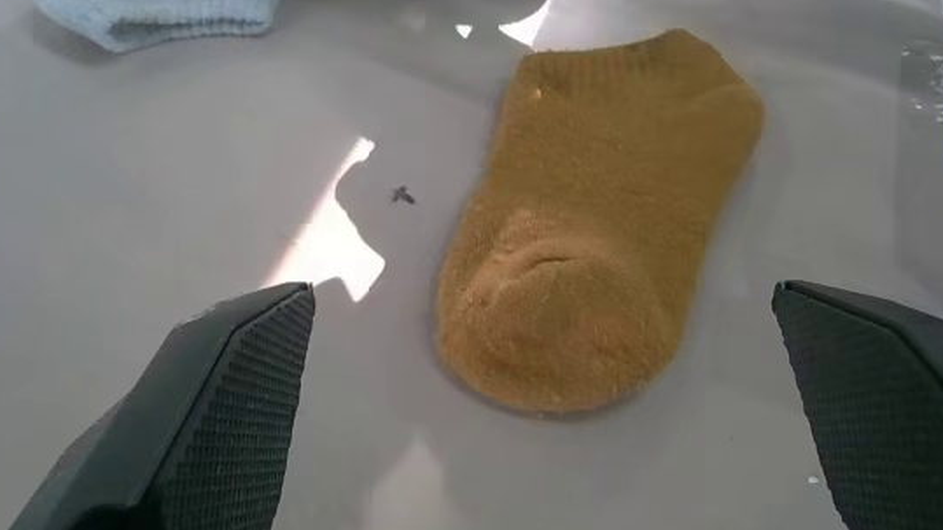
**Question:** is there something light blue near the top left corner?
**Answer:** yes, a light blue knitted item is partly in view at the top left.

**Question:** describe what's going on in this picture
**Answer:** a mustard-coloured sock is lying on a smooth, pale grey surface, with a black gripper finger on either side of the view. part of a light blue knitted item shows at the top left, and there are bright patches of light on the surface. a small dark speck sits to the left of the sock.

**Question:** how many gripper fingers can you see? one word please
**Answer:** two

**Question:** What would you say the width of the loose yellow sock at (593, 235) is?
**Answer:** 0.077 m

